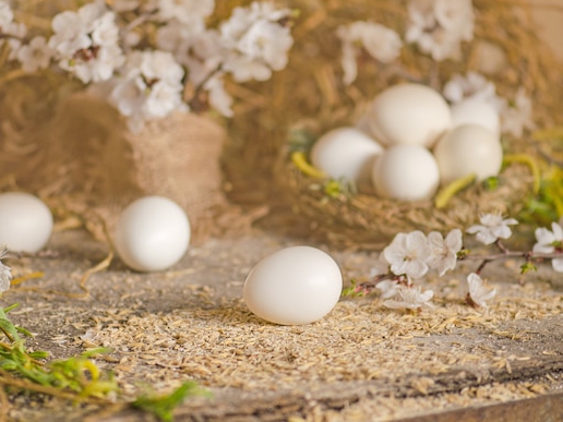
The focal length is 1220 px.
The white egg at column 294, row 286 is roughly 0.045 meters across.
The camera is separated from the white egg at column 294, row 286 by 0.702 meters.
